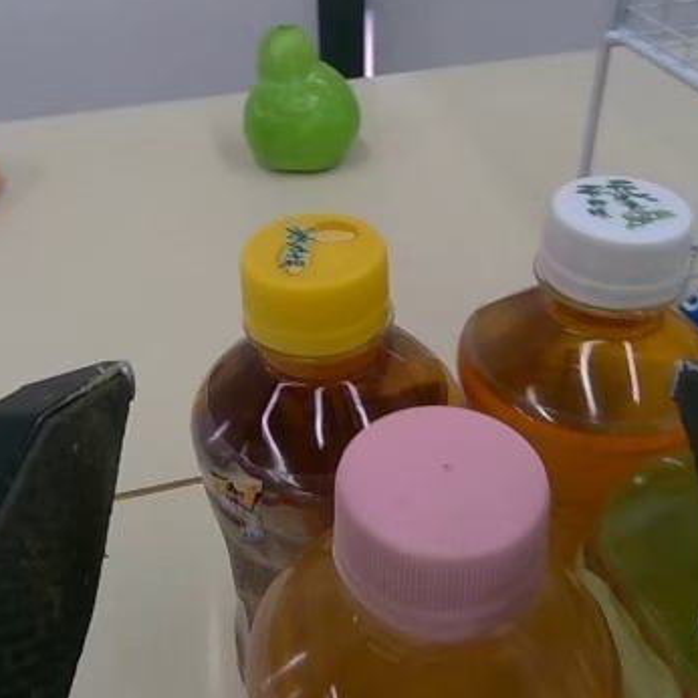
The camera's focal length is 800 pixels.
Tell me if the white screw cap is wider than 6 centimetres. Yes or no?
No.

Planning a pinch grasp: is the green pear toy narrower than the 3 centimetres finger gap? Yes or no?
No.

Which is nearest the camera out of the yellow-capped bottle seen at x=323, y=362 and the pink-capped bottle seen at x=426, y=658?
The pink-capped bottle.

